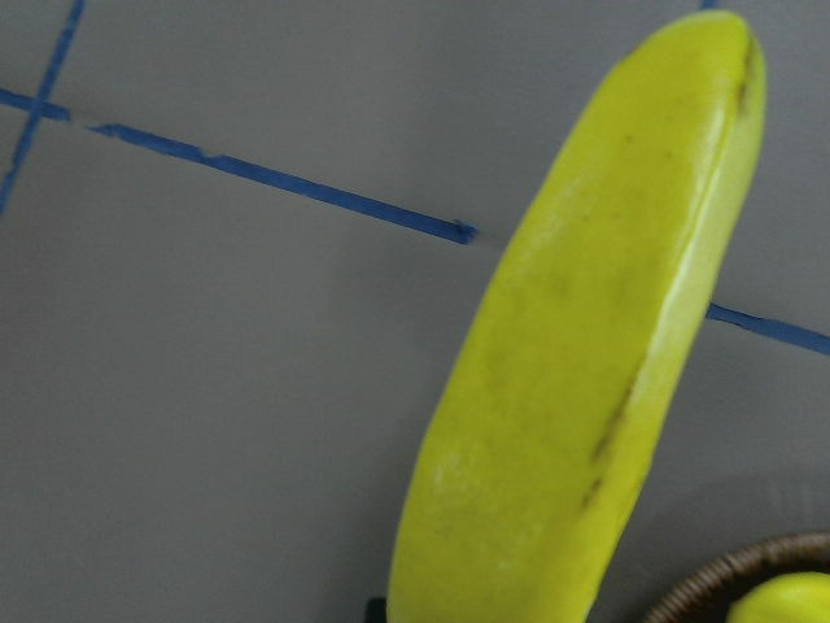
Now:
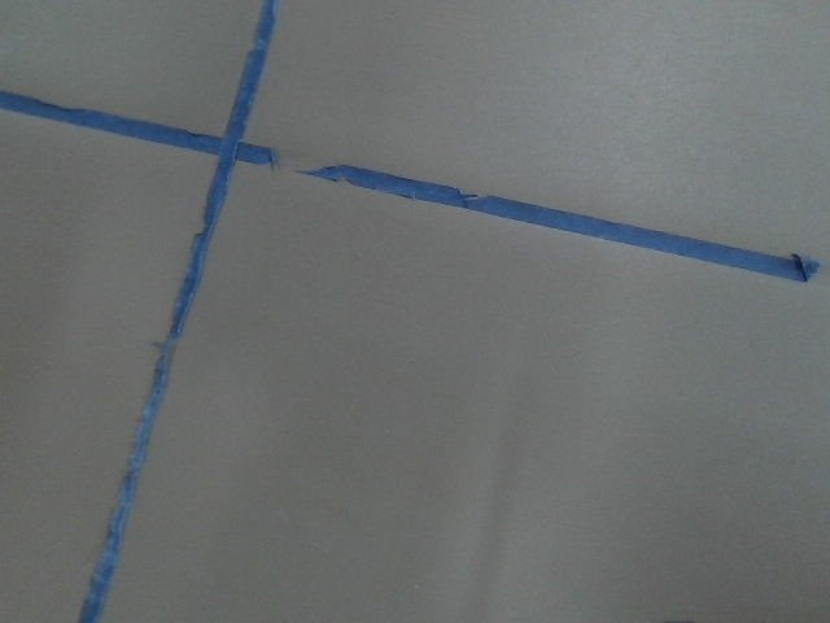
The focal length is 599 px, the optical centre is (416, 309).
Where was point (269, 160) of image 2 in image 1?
[65, 117]
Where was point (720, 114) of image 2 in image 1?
[418, 97]
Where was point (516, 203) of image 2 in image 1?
[242, 162]
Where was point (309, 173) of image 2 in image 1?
[92, 129]
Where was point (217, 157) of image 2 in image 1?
[28, 113]
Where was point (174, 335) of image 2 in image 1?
out of view
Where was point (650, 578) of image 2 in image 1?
[295, 471]
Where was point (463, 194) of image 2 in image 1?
[203, 152]
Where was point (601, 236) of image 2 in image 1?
[303, 194]
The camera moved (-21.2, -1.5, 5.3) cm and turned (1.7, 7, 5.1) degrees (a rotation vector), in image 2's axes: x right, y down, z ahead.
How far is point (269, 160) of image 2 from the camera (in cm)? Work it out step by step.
Match in image 1: (65, 117)
Lens distortion: small
Without the rotation = (65, 117) rotated by (-1.7, -7, -5.1) degrees = (-54, 158)
Shift in x = -54 - 269 = -323 px
Pixels from centre = -54 - 416 = -470 px
Depth = (focal length × move right - pixels from centre × move ahead) / shift = (599 × (-21.2) - (-470) × 5.3) / (-323) = (-12698.8 - (-2491)) / (-323) = -10207.8 / (-323) = 31.6 cm
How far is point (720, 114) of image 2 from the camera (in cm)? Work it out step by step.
Match in image 1: (418, 97)
Lens distortion: small
Without the rotation = (418, 97) rotated by (-1.7, -7, -5.1) degrees = (327, 119)
Shift in x = 327 - 720 = -393 px
Pixels from centre = 327 - 416 = -89 px
Depth = (focal length × move right - pixels from centre × move ahead) / shift = (599 × (-21.2) - (-89) × 5.3) / (-393) = (-12698.8 - (-471.7)) / (-393) = -12227.1 / (-393) = 31.1 cm
